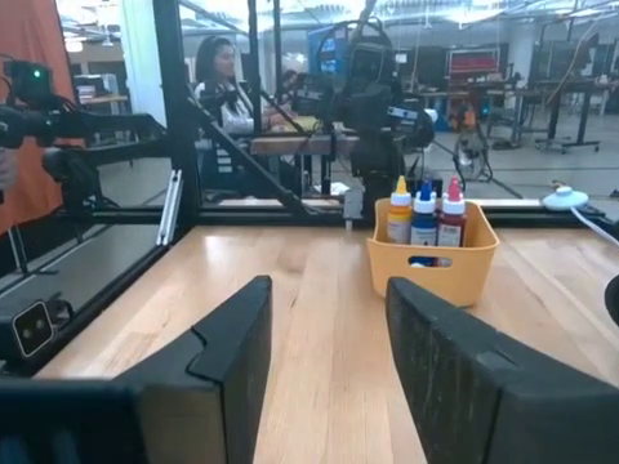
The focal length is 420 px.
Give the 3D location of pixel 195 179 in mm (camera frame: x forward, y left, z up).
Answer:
(771, 213, 97)

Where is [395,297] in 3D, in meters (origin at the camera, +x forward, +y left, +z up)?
(0.099, -0.020, -0.015)

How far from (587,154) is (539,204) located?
182.12 inches

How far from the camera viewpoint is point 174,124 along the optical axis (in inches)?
29.10

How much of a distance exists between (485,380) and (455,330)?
1.4cm

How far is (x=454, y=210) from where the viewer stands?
0.54 metres

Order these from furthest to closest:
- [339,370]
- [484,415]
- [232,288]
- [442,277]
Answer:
1. [232,288]
2. [442,277]
3. [339,370]
4. [484,415]

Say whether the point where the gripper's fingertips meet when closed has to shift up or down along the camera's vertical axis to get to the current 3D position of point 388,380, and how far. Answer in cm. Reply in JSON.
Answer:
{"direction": "down", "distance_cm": 11.1}

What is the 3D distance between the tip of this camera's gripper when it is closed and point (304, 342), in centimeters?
33.0

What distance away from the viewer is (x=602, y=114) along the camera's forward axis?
4557 millimetres

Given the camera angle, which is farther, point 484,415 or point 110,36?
point 110,36

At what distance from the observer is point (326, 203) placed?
0.84m

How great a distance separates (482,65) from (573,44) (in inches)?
35.16

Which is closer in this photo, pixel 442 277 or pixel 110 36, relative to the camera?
pixel 442 277

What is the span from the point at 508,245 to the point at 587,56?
4910 mm

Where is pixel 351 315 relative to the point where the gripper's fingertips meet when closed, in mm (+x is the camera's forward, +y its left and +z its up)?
(366, -42, -75)

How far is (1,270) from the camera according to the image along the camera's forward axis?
240.4cm

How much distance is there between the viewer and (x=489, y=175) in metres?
4.06

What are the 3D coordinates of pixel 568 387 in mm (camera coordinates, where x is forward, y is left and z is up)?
(58, -35, -21)

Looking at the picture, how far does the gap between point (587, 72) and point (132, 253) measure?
17.203 feet

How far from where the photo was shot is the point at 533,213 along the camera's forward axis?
2.497 feet

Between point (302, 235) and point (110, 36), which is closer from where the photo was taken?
point (302, 235)

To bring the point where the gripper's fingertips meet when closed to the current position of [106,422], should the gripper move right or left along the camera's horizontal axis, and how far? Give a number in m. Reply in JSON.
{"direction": "left", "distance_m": 0.022}

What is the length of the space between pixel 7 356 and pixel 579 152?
17.682 feet

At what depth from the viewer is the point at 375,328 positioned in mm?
449

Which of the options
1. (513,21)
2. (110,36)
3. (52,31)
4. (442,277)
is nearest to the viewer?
(442,277)

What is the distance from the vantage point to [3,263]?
241.4 cm
